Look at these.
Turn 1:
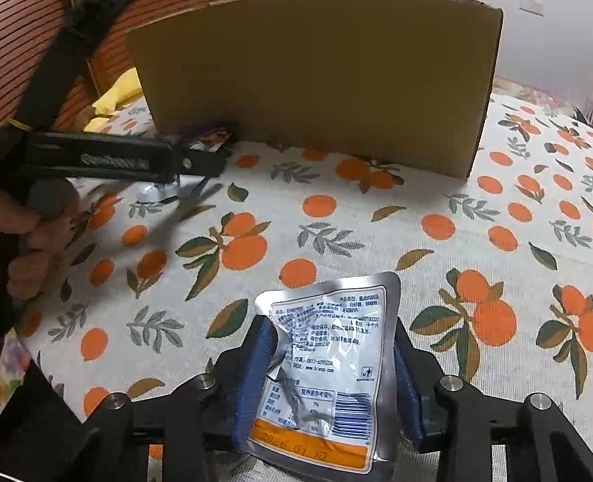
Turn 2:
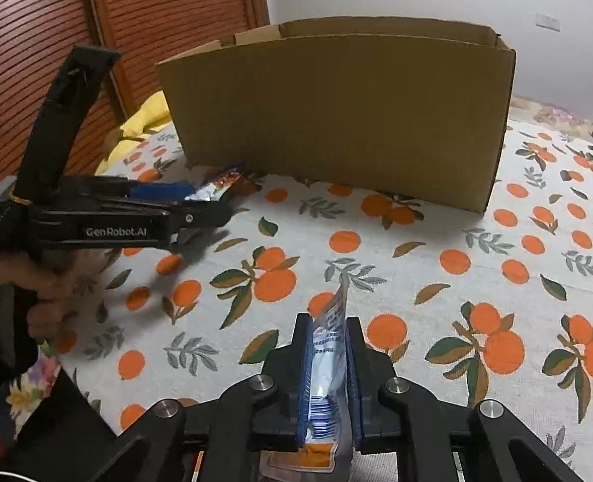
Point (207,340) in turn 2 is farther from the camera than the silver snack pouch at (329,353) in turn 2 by 0.060 m.
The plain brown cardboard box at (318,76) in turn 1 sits 0.186 m from the camera.
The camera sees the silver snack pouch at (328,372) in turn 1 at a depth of 0.101 m.
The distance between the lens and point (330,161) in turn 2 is 0.241 m.
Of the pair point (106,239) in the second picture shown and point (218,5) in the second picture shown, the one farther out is point (218,5) in the second picture shown.
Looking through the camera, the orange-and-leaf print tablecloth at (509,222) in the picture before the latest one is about 0.165 m away.
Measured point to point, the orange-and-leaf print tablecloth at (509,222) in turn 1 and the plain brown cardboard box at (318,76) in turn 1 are 0.159 m apart.
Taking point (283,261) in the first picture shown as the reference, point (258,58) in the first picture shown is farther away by 0.026 m.
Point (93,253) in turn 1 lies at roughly 0.191 m from the camera.
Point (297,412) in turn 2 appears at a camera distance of 0.069 m.
